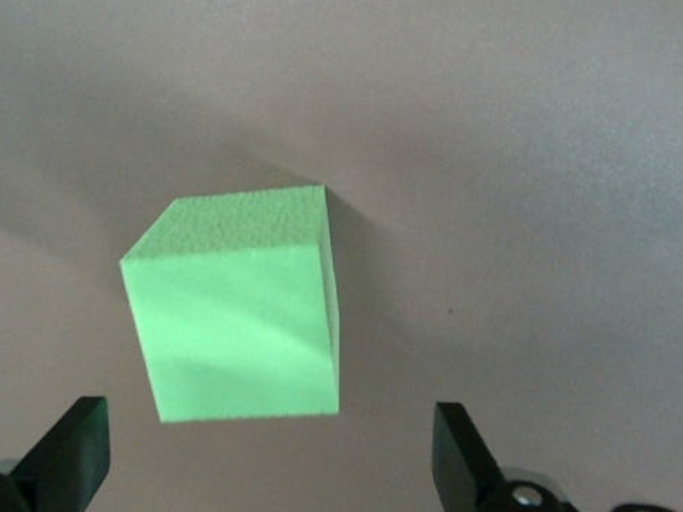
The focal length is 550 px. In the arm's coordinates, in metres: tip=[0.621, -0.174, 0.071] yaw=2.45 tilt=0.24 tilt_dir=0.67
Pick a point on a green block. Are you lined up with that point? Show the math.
Green block: at (231, 288)
Spot straight below the gripper: (277, 393)
Gap right in the image: about -0.013 m
Gap up in the image: about 0.037 m
Image right, in the arm's axes = (cos(yaw), sin(yaw)) = (cos(2.45), sin(2.45)) = (-0.770, 0.638)
Image up, in the arm's axes = (-sin(yaw), cos(yaw)) = (-0.638, -0.770)
Move = gap right * image right + gap up * image up = -0.013 * (-0.770, 0.638) + 0.037 * (-0.638, -0.770) = (-0.014, -0.037) m
Goal = tip + move = (0.621, -0.174) + (-0.014, -0.037) = (0.607, -0.211) m
Length of the move = sqrt((-0.014)^2 + (-0.037)^2) = 0.040 m
Lined up (within 0.02 m)? 0.040 >= 0.02, so no
